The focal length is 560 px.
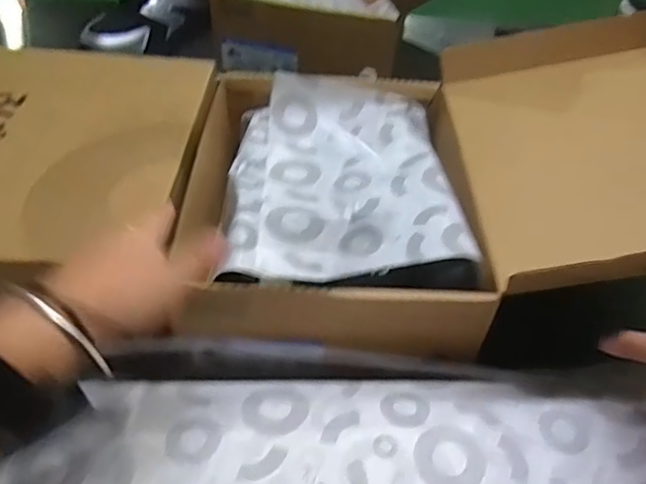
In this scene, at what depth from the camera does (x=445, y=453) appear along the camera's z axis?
1.239 ft

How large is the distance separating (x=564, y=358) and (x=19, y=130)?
543 mm

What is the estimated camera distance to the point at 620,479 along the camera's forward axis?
36.3cm

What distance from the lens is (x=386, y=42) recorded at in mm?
707

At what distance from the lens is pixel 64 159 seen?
0.493m

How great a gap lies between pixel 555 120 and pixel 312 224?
10.78 inches

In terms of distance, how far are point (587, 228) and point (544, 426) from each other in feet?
0.677

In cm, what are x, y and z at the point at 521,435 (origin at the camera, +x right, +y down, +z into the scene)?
(14.2, 13.8, 38.7)

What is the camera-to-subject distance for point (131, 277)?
1.065 ft

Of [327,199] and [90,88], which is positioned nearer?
[327,199]

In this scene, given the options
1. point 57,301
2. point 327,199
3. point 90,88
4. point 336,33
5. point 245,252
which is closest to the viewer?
point 57,301

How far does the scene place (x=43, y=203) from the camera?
457 mm

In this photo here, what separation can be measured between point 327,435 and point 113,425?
0.477ft

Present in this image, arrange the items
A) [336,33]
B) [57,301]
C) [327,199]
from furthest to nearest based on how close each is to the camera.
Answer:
[336,33]
[327,199]
[57,301]

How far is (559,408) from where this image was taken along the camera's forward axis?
0.401 m

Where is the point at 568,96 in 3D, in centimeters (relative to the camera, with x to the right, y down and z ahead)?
(24.5, -14.5, 53.8)

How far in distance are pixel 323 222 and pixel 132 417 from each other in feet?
0.673

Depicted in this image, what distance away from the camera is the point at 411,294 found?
1.344 feet

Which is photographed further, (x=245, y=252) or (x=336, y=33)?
(x=336, y=33)

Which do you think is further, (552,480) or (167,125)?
(167,125)

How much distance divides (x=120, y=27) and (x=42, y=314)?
22.23 inches

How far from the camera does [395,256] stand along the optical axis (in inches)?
16.86

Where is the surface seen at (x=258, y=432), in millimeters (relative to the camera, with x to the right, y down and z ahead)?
(-44, 132, 390)
